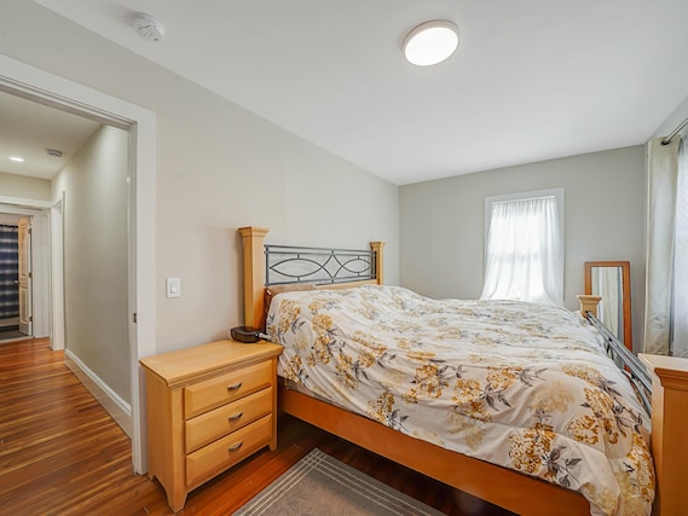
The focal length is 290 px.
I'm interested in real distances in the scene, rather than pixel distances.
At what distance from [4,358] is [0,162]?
2.37 m

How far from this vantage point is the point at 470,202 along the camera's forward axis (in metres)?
3.88

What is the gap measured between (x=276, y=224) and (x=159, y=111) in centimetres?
109

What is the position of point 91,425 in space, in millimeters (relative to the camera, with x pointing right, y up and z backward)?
(-1897, -1264, -2221)

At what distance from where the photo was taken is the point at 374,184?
12.9 feet

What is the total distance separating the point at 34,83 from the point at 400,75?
189cm

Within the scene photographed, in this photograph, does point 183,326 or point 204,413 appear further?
point 183,326

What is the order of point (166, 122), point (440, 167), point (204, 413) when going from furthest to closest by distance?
point (440, 167) > point (166, 122) > point (204, 413)

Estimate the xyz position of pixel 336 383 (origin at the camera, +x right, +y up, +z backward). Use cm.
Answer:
(-4, -73, -169)

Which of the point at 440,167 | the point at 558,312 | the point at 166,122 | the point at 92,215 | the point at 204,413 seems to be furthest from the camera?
the point at 440,167

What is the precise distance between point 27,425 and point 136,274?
170cm

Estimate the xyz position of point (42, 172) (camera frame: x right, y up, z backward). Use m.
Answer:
(-3.90, 1.12, -3.85)

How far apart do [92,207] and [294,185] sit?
1941 millimetres

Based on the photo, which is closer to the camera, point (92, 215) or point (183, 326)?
point (183, 326)

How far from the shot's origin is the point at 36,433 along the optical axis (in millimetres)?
2116

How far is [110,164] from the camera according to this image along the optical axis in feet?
8.13

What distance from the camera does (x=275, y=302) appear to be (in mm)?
2144

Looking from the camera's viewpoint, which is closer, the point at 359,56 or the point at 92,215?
the point at 359,56

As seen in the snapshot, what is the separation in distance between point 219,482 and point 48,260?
490 cm

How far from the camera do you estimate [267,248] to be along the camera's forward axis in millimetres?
2459

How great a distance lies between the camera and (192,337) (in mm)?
1943

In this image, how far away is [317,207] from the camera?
2.97m

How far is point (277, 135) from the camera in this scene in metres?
2.55
